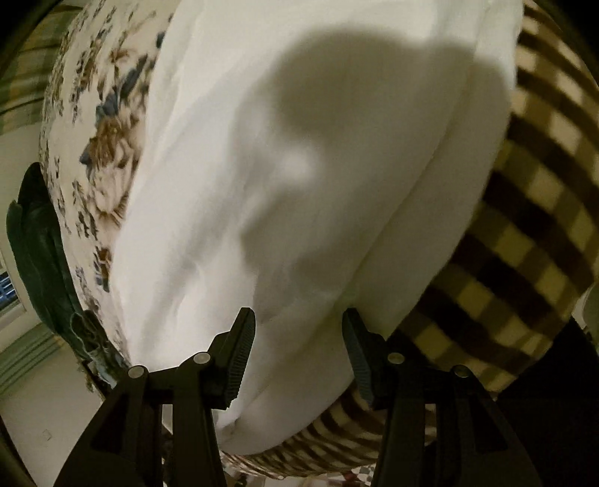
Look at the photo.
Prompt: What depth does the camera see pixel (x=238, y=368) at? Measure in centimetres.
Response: 8.4 cm

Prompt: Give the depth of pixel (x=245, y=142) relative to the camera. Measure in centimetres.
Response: 10.2 cm

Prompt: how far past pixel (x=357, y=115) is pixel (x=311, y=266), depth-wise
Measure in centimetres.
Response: 2.7 cm

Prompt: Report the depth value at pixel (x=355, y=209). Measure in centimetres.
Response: 9.6 cm

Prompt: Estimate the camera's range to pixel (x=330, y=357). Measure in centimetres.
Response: 12.5 cm

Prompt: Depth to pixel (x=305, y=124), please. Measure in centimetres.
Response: 9.2 cm

